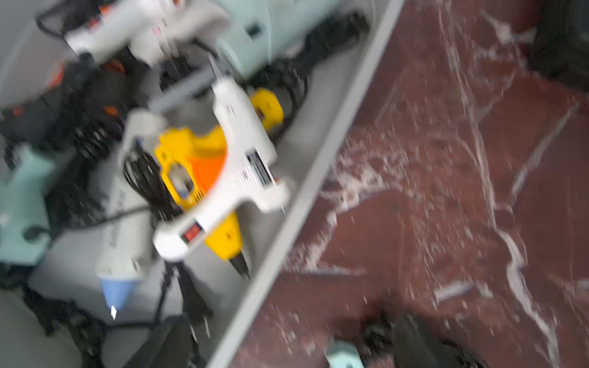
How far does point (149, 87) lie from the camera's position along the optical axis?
1.024 ft

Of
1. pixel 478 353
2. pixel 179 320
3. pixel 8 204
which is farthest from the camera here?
pixel 478 353

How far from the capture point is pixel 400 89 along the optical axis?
31.7 cm

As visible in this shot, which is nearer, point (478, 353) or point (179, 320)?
point (179, 320)

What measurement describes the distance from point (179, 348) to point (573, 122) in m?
0.38

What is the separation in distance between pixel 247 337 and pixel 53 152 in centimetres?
23.3

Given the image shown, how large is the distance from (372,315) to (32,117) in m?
0.35

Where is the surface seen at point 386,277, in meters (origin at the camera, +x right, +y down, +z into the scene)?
(0.083, 0.078, 0.293)

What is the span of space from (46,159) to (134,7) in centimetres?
15.0

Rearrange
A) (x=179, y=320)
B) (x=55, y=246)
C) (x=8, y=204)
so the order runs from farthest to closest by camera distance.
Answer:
(x=55, y=246), (x=8, y=204), (x=179, y=320)

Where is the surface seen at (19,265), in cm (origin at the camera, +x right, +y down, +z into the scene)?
(-24.8, 6.7, 28.4)

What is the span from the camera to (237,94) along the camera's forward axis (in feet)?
0.79

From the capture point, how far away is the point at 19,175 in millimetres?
263

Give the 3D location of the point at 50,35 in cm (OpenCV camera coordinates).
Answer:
(-25.3, -14.4, 30.7)

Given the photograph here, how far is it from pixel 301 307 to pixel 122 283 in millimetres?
153

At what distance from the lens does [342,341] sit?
288 mm

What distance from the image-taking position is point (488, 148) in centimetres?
30.4

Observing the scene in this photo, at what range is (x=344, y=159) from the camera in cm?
30.9

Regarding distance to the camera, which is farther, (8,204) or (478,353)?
(478,353)

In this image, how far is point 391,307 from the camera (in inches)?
11.40

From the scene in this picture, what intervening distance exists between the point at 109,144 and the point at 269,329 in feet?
0.73

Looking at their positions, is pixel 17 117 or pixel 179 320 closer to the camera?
pixel 179 320

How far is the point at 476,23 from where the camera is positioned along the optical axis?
1.059 feet
